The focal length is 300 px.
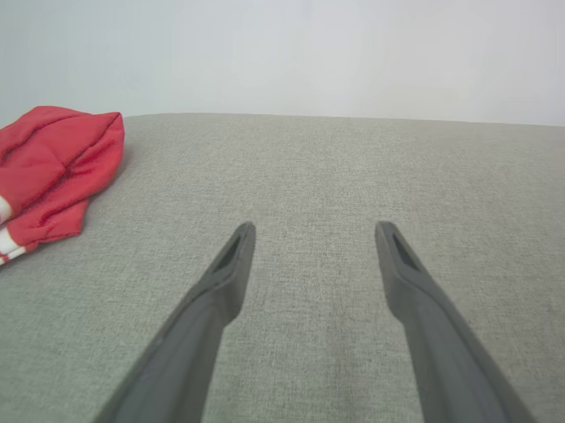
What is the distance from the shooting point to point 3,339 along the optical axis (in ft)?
0.590

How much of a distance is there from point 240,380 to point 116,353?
0.073 m

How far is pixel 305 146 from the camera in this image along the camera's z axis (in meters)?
0.328

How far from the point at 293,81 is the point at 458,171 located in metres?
0.373

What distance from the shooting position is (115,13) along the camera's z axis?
20.43 inches

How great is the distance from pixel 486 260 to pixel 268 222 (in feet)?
0.524

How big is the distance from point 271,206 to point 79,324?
0.147 metres

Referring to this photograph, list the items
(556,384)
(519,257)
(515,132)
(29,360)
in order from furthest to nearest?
(515,132), (519,257), (29,360), (556,384)

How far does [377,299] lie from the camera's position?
178 millimetres

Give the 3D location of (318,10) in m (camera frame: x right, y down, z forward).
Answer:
(0.059, -0.329, 0.488)

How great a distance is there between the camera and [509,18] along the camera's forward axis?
18.03 inches

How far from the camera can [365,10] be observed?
0.480 metres

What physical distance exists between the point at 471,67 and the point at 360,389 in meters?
0.586

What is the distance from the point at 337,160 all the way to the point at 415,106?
0.355 meters

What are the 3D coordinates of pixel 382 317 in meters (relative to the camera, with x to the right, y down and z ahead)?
(0.059, 0.063, 0.169)

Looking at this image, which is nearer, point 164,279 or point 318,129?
point 164,279

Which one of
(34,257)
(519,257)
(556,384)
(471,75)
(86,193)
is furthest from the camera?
(471,75)

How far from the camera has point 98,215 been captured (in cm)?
25.4

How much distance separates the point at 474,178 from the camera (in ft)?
0.868

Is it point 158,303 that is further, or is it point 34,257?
point 34,257

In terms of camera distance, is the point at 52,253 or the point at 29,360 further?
the point at 52,253

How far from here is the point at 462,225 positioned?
0.711 ft

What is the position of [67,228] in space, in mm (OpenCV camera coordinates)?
(-160, 13, 233)
